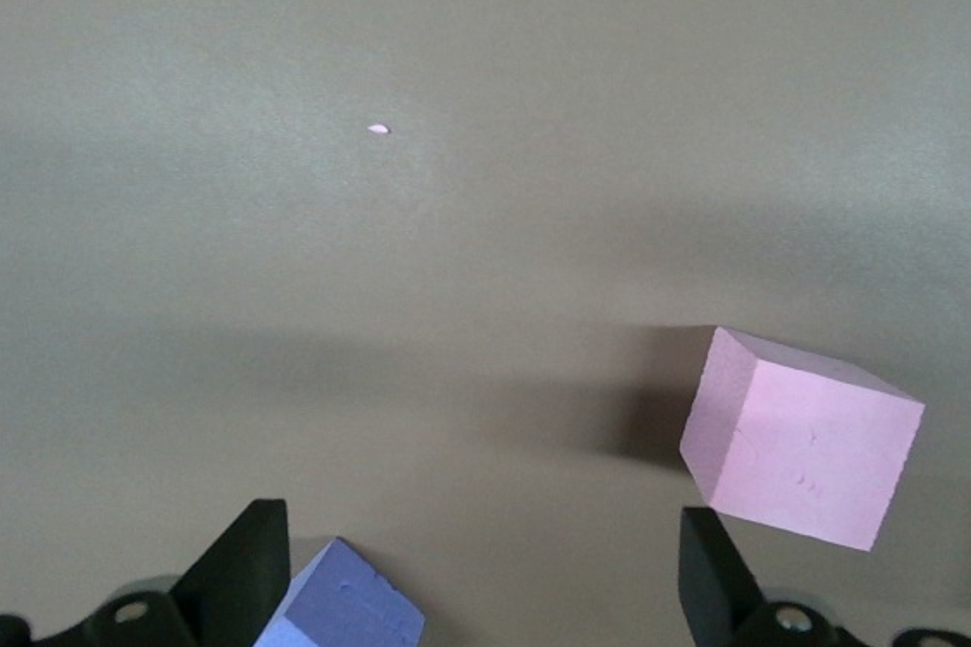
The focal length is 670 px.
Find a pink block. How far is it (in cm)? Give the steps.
Pixel: (794, 444)
Opposite edges: (693, 409), (898, 472)
Span in pixels = √((898 - 693)² + (472 - 409)²) = 214 px
True span ≈ 8.0 cm
Distance = focal length · true span / span in pixels = 670 · 8.0 / 214 = 25.0 cm
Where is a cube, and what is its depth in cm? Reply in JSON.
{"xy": [343, 632], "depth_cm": 26.9}
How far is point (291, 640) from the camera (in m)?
0.253
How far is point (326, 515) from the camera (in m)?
0.311
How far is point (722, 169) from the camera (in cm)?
28.4
